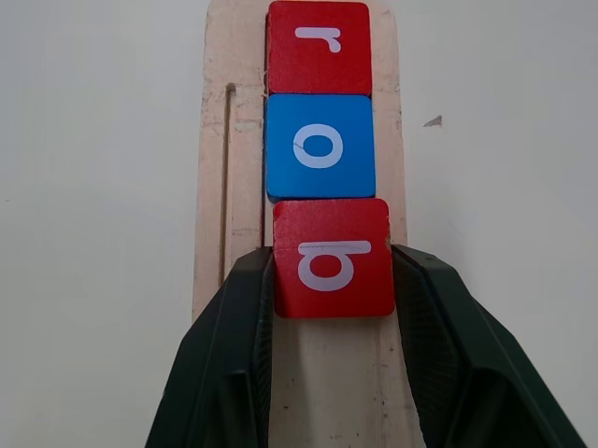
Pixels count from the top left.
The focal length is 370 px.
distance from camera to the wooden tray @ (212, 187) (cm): 11.4
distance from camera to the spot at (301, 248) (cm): 9.4
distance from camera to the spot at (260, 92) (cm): 11.9
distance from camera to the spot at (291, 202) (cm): 9.7
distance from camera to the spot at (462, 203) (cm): 12.6
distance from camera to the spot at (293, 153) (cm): 10.3
